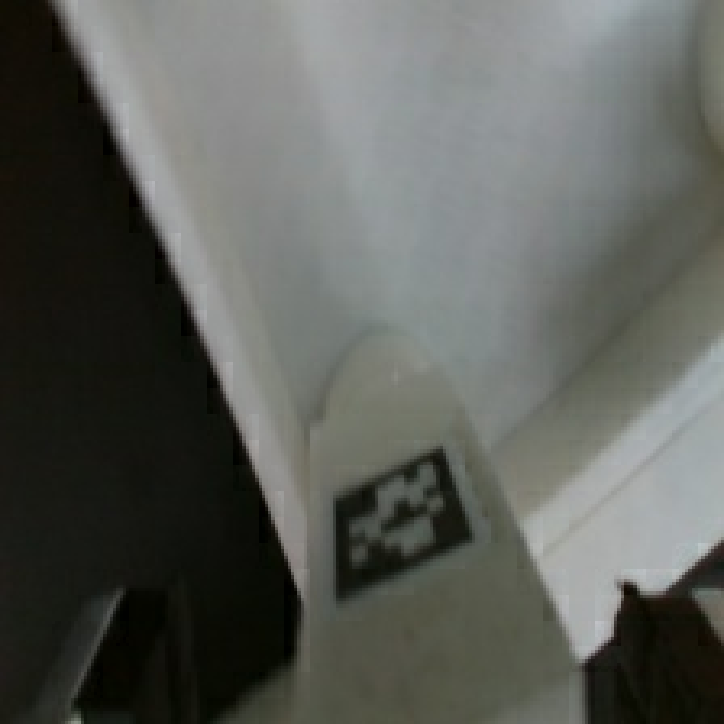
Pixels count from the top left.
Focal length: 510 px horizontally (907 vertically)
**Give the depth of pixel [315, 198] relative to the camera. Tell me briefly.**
Pixel [315, 198] sits 13.4 centimeters from the camera.

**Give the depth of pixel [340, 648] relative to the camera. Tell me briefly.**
Pixel [340, 648] sits 7.1 centimeters from the camera.

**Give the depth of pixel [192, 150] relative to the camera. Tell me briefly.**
Pixel [192, 150] sits 12.5 centimeters from the camera.

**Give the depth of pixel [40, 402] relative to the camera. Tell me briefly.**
Pixel [40, 402] sits 13.7 centimeters from the camera.

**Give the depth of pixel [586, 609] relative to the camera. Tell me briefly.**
Pixel [586, 609] sits 12.7 centimeters from the camera.

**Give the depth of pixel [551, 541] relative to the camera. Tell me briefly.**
Pixel [551, 541] sits 12.3 centimeters from the camera.

